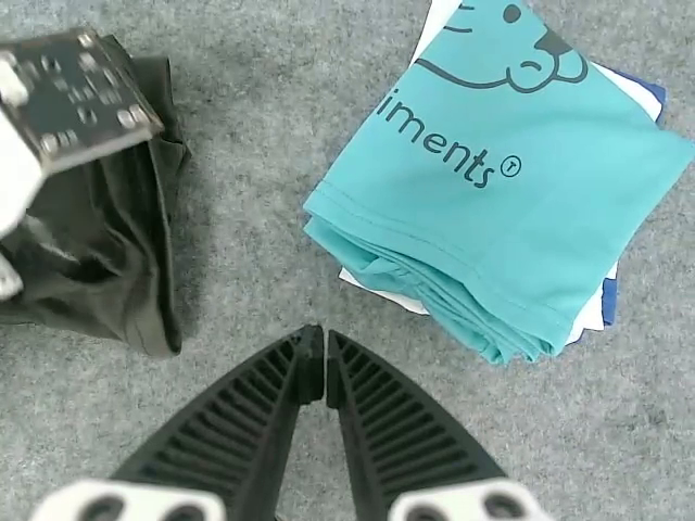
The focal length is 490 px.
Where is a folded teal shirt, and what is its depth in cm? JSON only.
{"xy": [510, 195], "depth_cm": 25.4}
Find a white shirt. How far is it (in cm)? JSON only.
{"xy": [406, 303], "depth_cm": 26.4}
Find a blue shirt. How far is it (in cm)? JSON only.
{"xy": [658, 93], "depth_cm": 29.2}
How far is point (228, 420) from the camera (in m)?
0.095
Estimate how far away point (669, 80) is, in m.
0.331
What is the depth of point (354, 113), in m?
0.293
